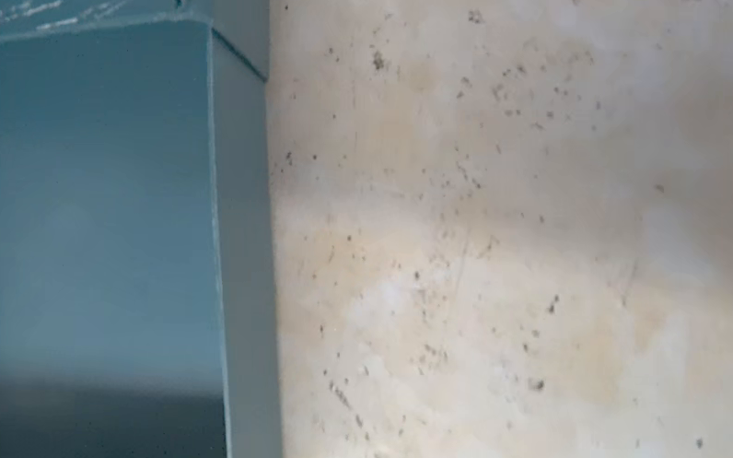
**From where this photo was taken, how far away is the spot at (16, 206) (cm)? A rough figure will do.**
24 cm from the camera.

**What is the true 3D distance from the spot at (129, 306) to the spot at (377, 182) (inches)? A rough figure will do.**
Estimated: 4 in.

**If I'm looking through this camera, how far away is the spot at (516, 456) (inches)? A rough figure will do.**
9 in or so.

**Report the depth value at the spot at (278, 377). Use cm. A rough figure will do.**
I'd say 22 cm.

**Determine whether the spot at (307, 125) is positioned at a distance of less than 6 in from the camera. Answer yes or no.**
No.

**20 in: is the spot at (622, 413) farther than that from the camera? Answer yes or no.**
No.

